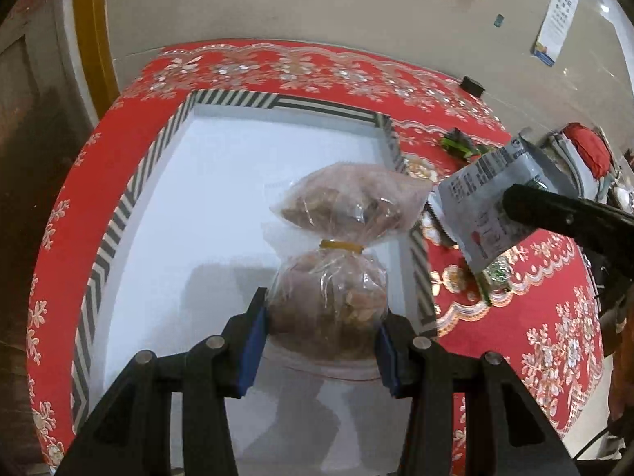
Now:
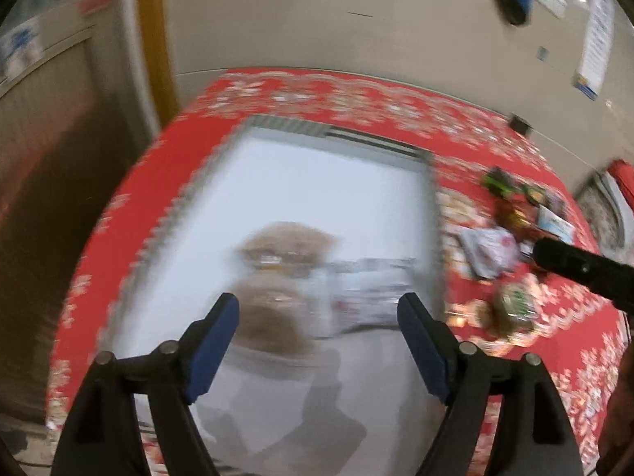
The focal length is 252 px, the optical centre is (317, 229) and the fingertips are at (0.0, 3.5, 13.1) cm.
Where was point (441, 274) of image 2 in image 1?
[410, 243]
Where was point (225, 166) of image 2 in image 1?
[170, 149]
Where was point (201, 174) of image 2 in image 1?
[147, 162]
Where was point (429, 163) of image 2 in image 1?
[384, 127]
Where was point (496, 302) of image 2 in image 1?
[469, 266]
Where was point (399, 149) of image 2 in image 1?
[352, 115]
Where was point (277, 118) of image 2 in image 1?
[221, 92]
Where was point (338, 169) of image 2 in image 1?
[289, 140]
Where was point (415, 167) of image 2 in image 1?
[370, 132]
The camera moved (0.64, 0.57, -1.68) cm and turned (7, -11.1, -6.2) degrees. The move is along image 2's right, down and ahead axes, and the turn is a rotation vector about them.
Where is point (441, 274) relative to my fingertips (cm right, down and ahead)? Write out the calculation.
Match in image 1: (410, 243)
Lens distortion: too large to triangulate
Estimated depth ≈ 18.1 cm
Right of the camera ≈ 9.9 cm
Down from the camera ≈ 3.6 cm
From the fingertips = (right, down, depth) − fingertips = (9.9, 3.6, 18.1) − (0.0, 3.5, 13.1) = (9.9, 0.1, 5.0) cm
Would the fingertips close on that exact spot? no
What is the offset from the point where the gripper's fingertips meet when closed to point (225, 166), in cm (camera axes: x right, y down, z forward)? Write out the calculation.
Match in image 1: (170, 149)
Lens distortion: too large to triangulate
Estimated depth ≈ 24.8 cm
Right of the camera ≈ -9.7 cm
Down from the camera ≈ -6.7 cm
From the fingertips = (right, down, depth) − fingertips = (-9.7, -6.7, 24.8) − (0.0, 3.5, 13.1) = (-9.7, -10.2, 11.7) cm
Would the fingertips close on that exact spot? no
